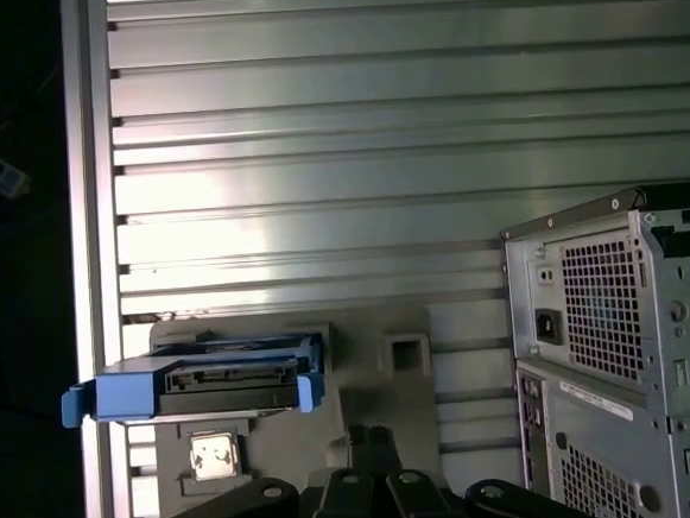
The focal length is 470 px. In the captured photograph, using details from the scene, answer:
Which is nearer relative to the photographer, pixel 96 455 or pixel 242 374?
pixel 242 374

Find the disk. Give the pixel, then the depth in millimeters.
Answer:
(215,385), 213 millimeters

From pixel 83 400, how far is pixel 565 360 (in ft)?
0.944

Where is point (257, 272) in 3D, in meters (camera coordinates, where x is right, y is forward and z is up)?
(-0.070, 0.372, -0.011)

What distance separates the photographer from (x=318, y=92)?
0.382 meters

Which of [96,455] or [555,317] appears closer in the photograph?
[555,317]

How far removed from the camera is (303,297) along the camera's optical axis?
1.220 ft

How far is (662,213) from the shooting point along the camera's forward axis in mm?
212

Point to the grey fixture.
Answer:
(400, 330)

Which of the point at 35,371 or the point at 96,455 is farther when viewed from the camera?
the point at 35,371

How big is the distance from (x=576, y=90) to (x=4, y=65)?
1.388 m

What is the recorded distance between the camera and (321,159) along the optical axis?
1.242 feet

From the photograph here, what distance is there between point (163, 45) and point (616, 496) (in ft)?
1.432

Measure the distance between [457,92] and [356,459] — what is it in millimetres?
330

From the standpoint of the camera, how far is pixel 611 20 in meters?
0.393

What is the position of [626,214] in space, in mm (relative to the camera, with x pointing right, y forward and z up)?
(134, 225, 21)

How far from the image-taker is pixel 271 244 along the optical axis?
374mm

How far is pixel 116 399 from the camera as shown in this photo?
20.8cm

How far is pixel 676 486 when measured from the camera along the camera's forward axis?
0.657ft
